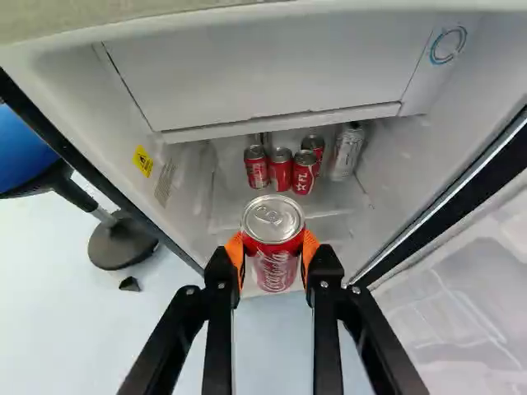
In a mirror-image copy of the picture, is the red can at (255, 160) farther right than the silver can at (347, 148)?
yes
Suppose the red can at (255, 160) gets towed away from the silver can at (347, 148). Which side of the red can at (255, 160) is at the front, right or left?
left
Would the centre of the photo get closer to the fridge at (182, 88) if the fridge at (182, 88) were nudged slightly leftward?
no
